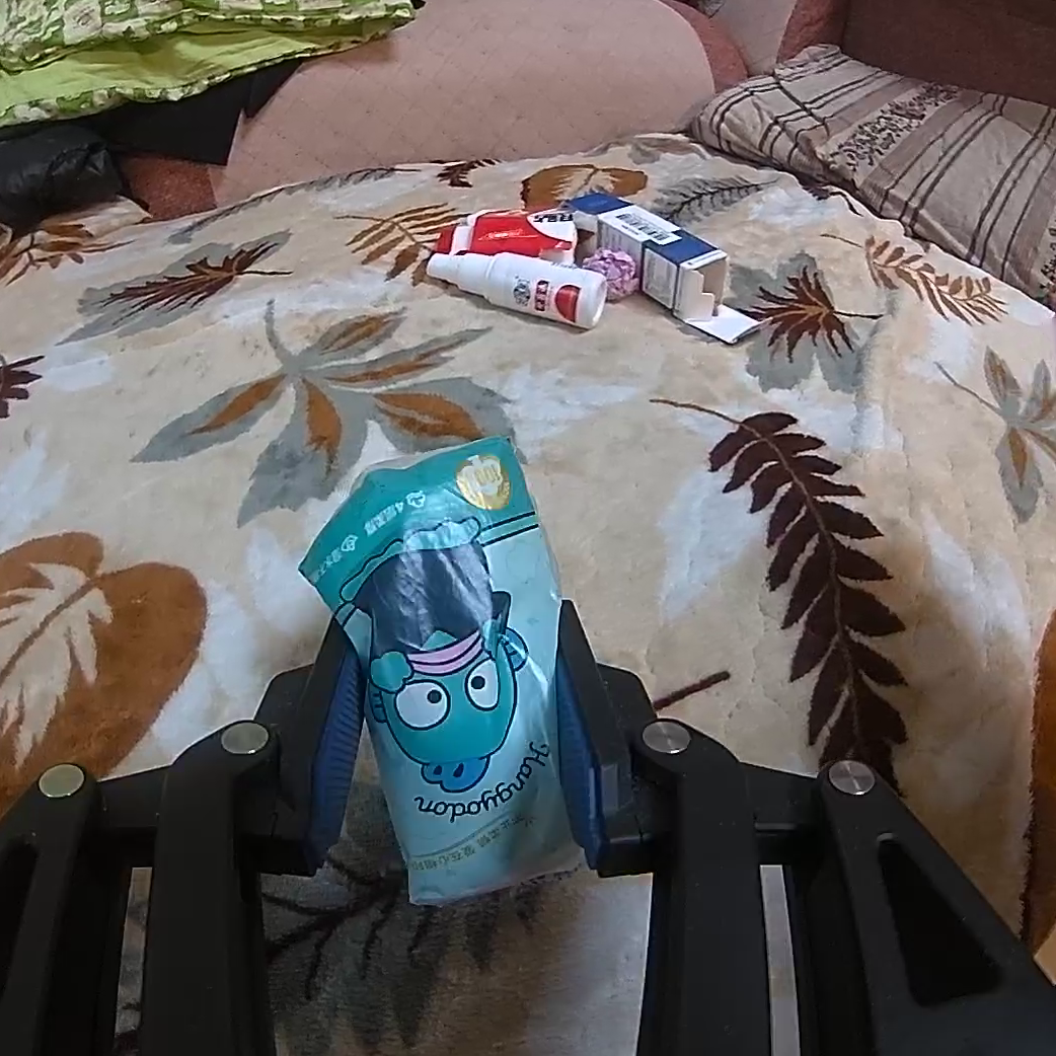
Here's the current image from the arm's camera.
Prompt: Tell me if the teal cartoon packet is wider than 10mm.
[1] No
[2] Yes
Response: [2] Yes

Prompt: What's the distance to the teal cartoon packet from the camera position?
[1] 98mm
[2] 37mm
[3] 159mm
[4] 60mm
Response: [1] 98mm

